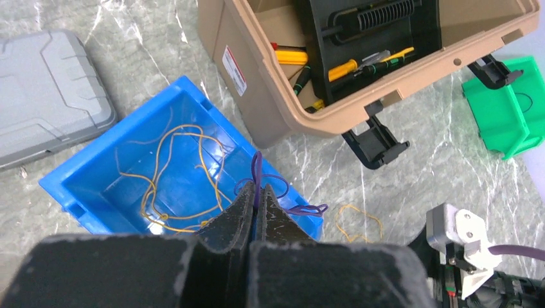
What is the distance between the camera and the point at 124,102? Approximately 353 mm
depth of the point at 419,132 Approximately 511 mm
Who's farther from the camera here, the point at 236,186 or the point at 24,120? The point at 236,186
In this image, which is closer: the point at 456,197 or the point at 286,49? The point at 286,49
